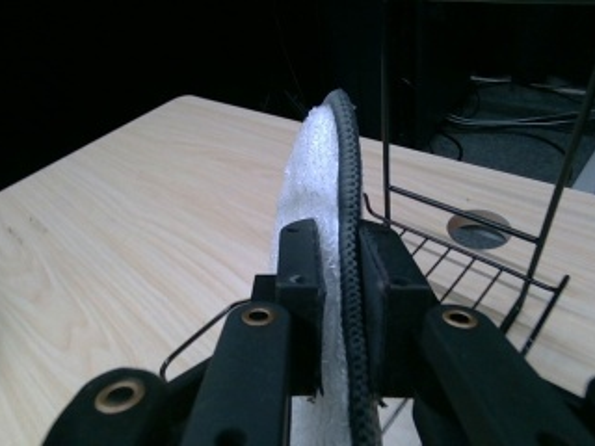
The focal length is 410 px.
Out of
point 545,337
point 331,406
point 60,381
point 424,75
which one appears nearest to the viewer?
point 331,406

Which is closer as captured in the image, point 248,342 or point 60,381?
point 248,342

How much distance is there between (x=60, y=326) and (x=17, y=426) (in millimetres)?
82

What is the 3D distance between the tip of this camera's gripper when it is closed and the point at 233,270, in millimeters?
246

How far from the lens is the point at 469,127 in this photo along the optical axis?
1.469m

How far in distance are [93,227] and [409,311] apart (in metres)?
0.435

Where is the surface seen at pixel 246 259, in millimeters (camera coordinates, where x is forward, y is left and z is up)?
(355, 45, -32)

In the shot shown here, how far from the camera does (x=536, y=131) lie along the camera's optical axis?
137.6 cm

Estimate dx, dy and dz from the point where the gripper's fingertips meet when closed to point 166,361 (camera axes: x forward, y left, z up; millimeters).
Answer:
(177, 103, -93)

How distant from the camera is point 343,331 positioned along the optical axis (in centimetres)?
8.6

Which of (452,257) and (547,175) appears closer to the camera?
(452,257)

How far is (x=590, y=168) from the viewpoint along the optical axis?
1186 millimetres

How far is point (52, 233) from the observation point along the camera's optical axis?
444mm

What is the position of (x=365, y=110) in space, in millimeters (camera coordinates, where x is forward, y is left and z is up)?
(1424, -239, 396)

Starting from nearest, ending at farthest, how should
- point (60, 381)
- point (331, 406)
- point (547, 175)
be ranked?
point (331, 406) → point (60, 381) → point (547, 175)

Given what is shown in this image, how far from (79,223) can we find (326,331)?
0.440 meters

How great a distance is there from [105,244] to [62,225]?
3.24 inches

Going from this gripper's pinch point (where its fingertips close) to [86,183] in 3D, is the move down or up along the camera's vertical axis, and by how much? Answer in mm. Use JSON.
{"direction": "up", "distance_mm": 58}

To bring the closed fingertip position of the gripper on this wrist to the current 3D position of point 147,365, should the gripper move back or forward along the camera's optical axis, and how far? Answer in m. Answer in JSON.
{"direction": "forward", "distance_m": 0.179}

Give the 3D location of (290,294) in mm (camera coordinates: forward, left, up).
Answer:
(75, 1, -13)

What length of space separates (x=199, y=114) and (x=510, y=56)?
1406 mm

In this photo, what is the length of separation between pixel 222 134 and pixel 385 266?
49.5 centimetres

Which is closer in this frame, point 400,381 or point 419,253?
point 400,381

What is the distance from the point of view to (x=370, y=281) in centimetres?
8.4

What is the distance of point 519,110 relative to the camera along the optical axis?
145.9 cm

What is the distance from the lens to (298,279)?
79mm

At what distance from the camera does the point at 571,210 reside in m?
0.325
